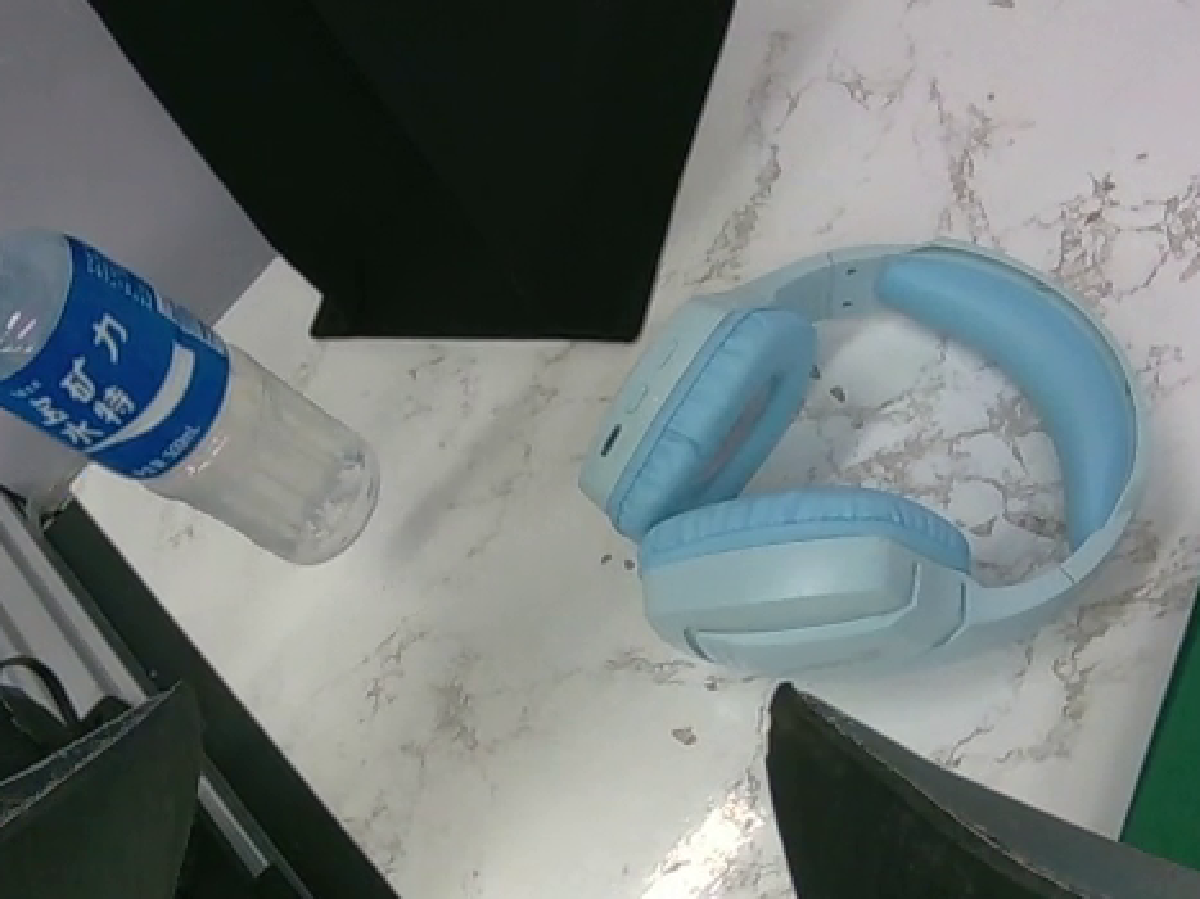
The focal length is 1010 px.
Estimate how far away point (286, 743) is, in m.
0.510
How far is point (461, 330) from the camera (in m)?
0.560
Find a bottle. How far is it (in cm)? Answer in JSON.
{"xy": [68, 342], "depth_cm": 31.7}
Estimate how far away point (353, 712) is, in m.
0.501
